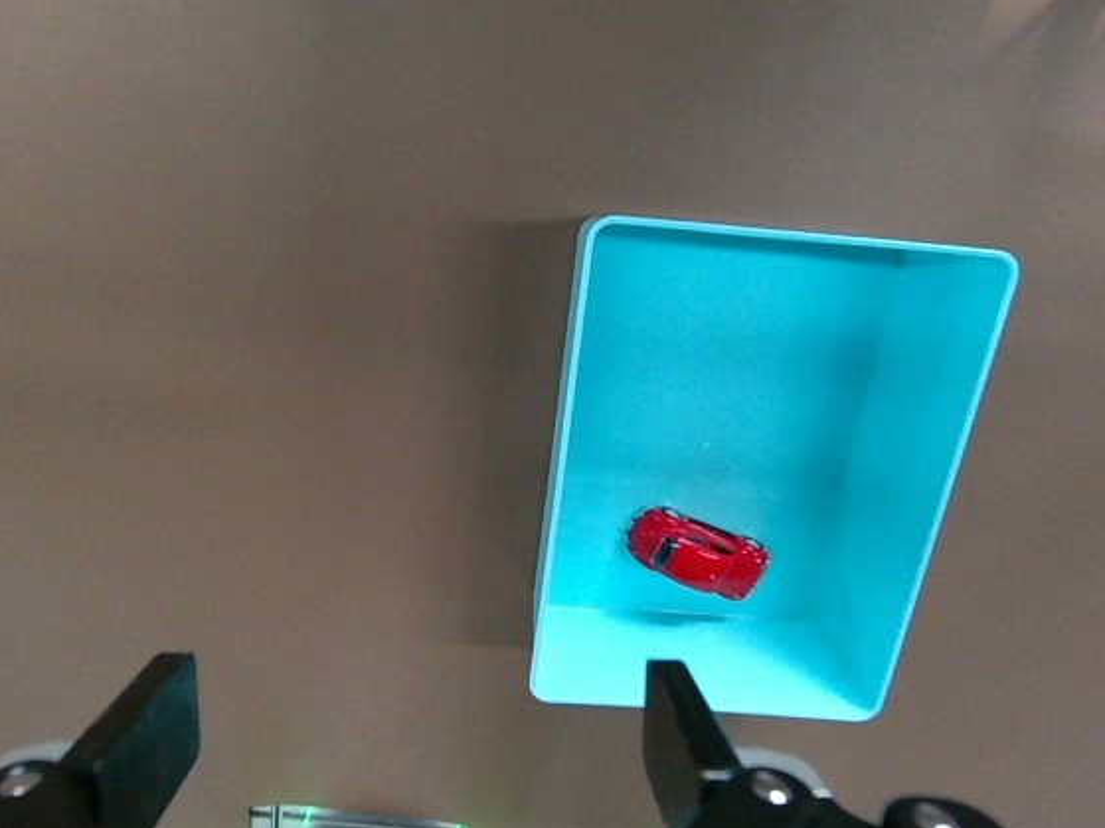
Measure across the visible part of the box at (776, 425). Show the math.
Physical span: about 32.5 cm
Endpoints: (748, 714), (796, 234)
Apparent span = sqrt((796 - 748)^2 + (714 - 234)^2) = 482 px
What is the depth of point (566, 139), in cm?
47.7
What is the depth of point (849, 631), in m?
0.541
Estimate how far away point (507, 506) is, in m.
0.559
